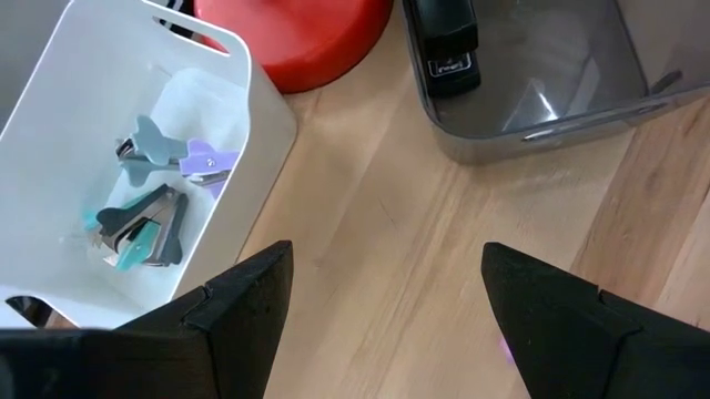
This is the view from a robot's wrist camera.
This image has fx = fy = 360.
Question: Teleop check: in the wrist view, should I jog up or down to line up with the black stapler located at (445, 50), and how far (metres)? Tell me briefly.
Answer: Roughly 0.068 m up.

Question: Tell me the sideways offset of the black stapler located at (445, 50) relative to the end effector. Answer in metres. Tell me briefly.
Answer: My estimate is 0.040 m to the right.

Question: Please estimate how far the black stapler located at (445, 50) lies ahead of the gripper tips along its pointing axis. Answer in metres. Tell me briefly.
Answer: That'd be 0.129 m.

